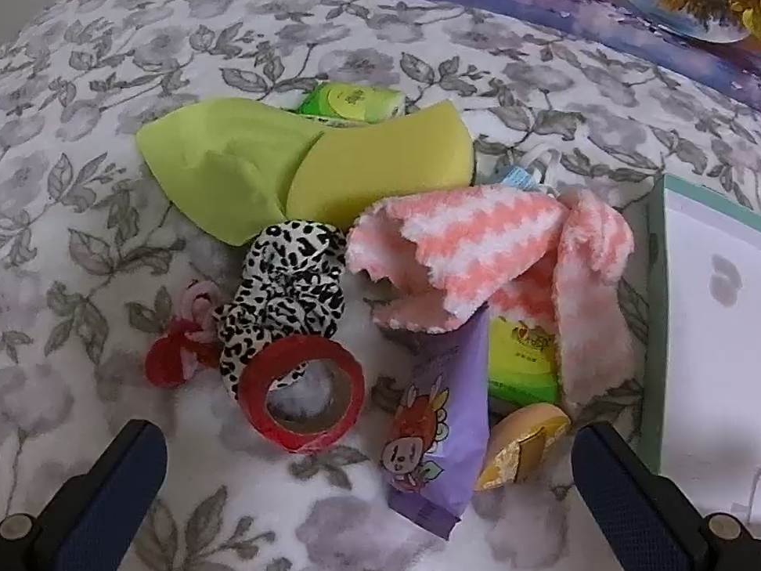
Vertical direction in the photo, the red tape roll to the yellow sponge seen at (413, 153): up.
Carrying the red tape roll to the yellow sponge means a horizontal move to the right in the frame.
Horizontal move in the image needed to bring the pink-and-white striped fuzzy cloth seen at (544, 259) to the red tape roll: left.
Looking at the image, the pink-and-white striped fuzzy cloth seen at (544, 259) is positioned relative to the yellow sponge in this vertical direction: down.
